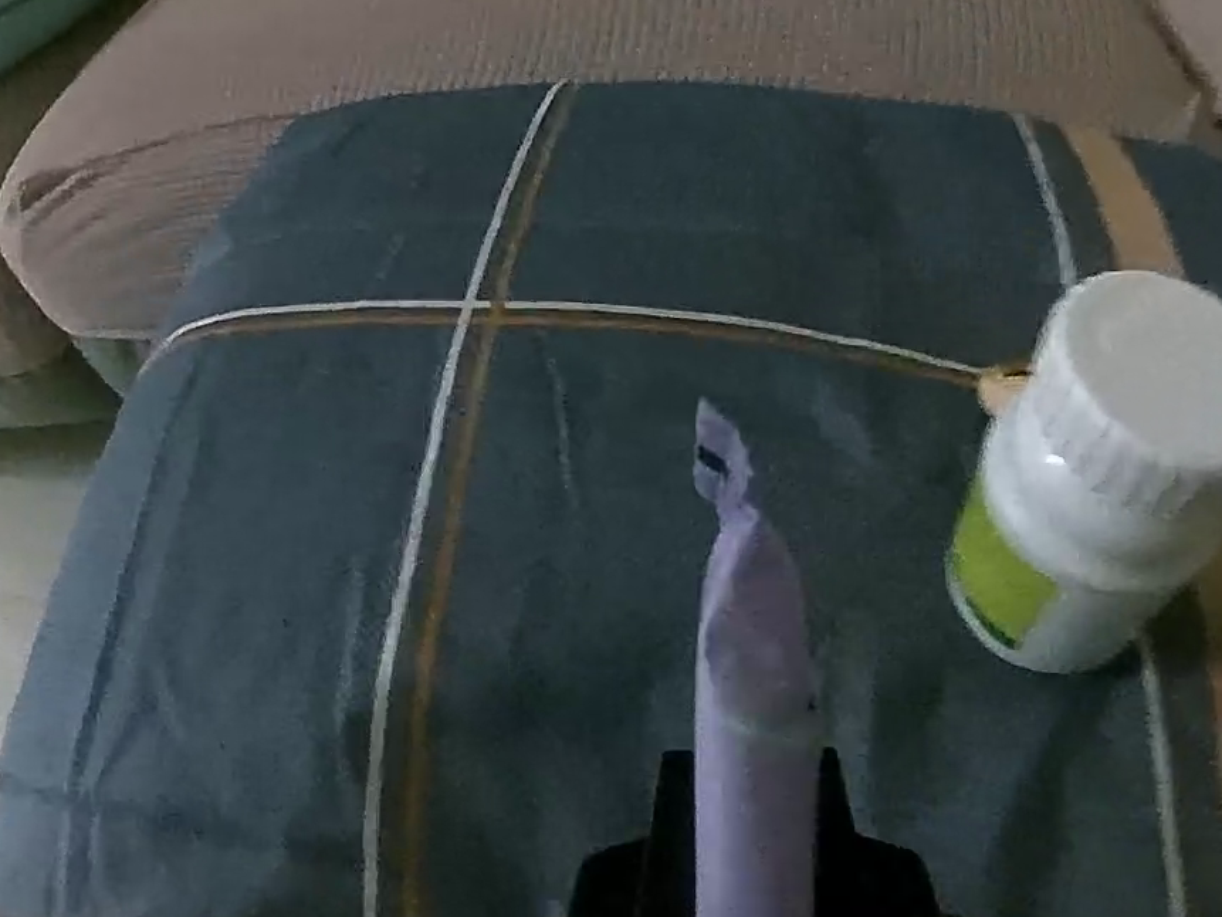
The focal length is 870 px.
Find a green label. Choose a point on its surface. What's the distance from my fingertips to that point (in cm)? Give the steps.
Where the fingertips would meet: pixel (736, 781), depth: about 13.1 cm
Green label: pixel (1005, 592), depth: about 19.4 cm
Forward = object depth - fingertip depth = 19.4 - 13.1 = 6.3 cm
Right of the fingertips: about 6.2 cm
Down from the fingertips: about -2.6 cm
Straight-line distance = sqrt(forward^2 + right^2 + down^2) = sqrt(6.3^2 + 6.2^2 + (-2.6)^2) = 9.2 cm
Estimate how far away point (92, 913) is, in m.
0.17
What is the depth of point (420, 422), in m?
0.23
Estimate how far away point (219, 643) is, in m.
0.20
